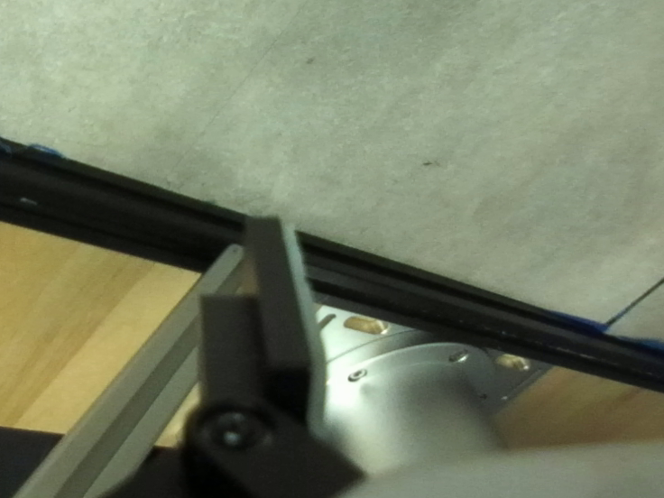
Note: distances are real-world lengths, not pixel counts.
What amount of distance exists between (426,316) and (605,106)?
0.394 ft

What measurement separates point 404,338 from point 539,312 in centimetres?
8.0

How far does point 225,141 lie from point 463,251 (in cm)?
15.1

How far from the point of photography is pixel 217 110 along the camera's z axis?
0.330m

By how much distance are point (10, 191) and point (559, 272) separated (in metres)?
0.296

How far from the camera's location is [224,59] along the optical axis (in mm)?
315

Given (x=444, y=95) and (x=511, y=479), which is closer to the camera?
(x=511, y=479)

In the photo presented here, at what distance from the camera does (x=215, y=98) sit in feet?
1.067

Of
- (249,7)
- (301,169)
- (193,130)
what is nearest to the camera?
(249,7)

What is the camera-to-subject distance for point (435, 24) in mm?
342

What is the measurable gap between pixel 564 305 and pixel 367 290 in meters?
0.150

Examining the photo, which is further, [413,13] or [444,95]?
[444,95]

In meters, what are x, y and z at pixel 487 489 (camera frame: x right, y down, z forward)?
(0.012, 0.019, 0.082)

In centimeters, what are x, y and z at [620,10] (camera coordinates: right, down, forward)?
(10.3, -8.8, 37.5)

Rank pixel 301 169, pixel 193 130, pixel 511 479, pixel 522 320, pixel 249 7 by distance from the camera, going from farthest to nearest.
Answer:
1. pixel 522 320
2. pixel 301 169
3. pixel 193 130
4. pixel 249 7
5. pixel 511 479

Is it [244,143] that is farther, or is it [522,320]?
[522,320]

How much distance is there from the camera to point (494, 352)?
513mm

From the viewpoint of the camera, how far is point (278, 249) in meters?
0.135

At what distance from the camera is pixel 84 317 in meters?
0.394

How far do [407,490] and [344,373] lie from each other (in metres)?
0.411

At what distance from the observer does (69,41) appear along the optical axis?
284mm

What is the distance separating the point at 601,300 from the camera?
1.760 feet

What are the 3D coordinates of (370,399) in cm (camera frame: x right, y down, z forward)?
(1.7, 7.4, 48.8)
